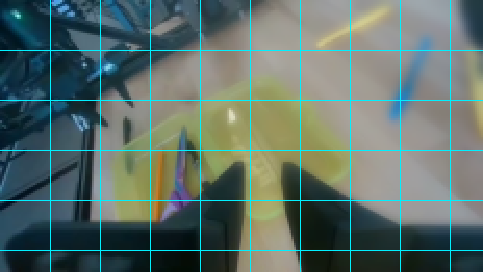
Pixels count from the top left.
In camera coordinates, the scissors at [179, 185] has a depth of 33.3 centimetres.
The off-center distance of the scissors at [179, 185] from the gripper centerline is 9.3 centimetres left.
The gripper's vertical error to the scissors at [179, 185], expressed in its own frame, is 12.5 centimetres down.
